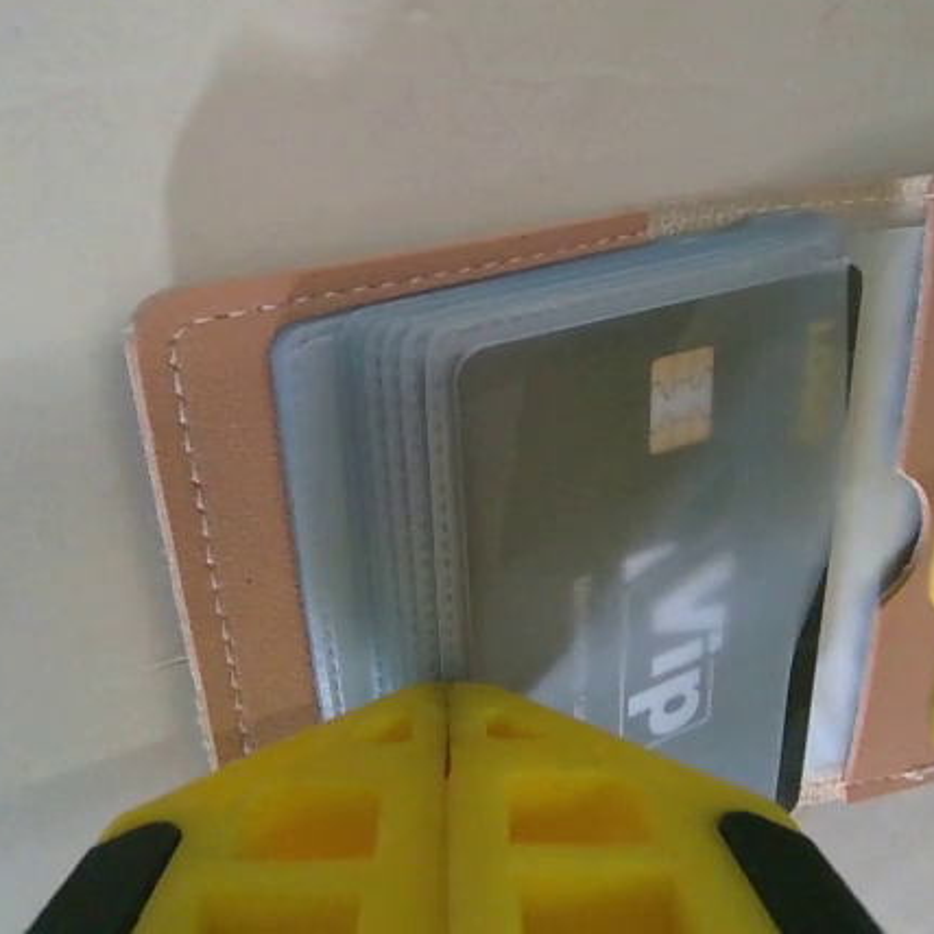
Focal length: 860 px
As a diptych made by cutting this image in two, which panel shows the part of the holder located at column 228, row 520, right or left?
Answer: left
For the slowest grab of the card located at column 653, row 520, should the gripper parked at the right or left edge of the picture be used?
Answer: left
